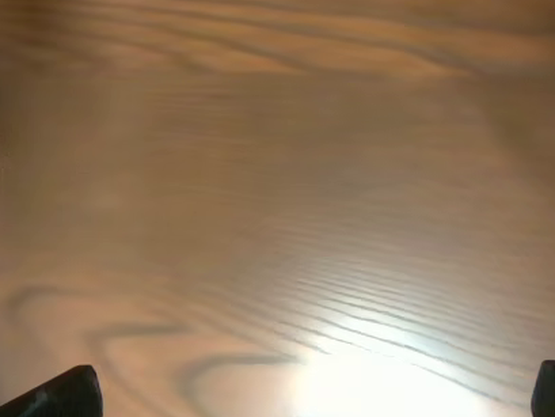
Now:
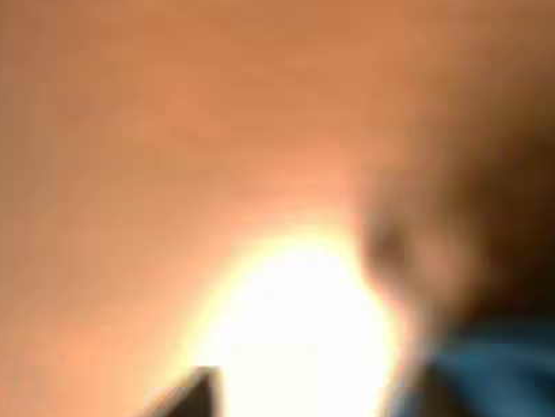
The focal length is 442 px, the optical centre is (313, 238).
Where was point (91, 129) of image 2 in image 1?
[84, 91]
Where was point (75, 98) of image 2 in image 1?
[75, 82]
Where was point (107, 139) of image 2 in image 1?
[91, 91]
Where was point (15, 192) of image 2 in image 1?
[59, 139]
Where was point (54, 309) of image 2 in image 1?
[86, 185]
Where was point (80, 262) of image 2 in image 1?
[92, 154]
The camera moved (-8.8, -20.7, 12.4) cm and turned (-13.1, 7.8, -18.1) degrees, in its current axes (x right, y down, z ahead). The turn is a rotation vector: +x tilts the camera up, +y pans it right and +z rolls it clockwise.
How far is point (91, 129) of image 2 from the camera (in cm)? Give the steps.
Match in image 1: (84, 91)
Lens distortion: small
Without the rotation = (84, 91) rotated by (13.1, -7.8, 18.1) degrees = (53, -145)
Disparity in y = -145 - 129 = -274 px
Pixels from centre = -145 - 238 = -383 px
Depth = (focal length * move down - pixels from centre * move ahead) / disparity = (442 * (-20.7) - (-383) * 12.4) / (-274) = (-9149.4 - (-4749.2)) / (-274) = -4400.2 / (-274) = 16.1 cm
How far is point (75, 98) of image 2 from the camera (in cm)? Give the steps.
Match in image 1: (75, 82)
Lens distortion: small
Without the rotation = (75, 82) rotated by (13.1, -7.8, 18.1) degrees = (44, -162)
Disparity in y = -162 - 98 = -260 px
Pixels from centre = -162 - 238 = -400 px
Depth = (focal length * move down - pixels from centre * move ahead) / disparity = (442 * (-20.7) - (-400) * 12.4) / (-260) = (-9149.4 - (-4960)) / (-260) = -4189.4 / (-260) = 16.1 cm
